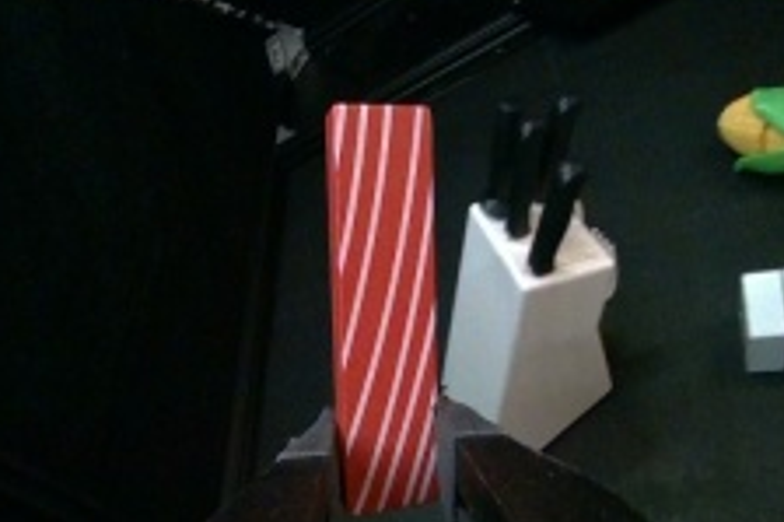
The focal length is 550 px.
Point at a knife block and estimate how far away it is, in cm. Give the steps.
Location: (526, 352)
Endpoints: (452, 322), (595, 331)
Size in pixels = sqrt((595 - 452)^2 + (331 - 322)^2) = 143 px
Physical size: about 9.9 cm
Depth = focal length * physical size / size in pixels = 550 * 9.9 / 143 = 38.1 cm
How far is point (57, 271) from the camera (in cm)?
44.4
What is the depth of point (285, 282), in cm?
66.5
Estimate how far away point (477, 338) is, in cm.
38.3
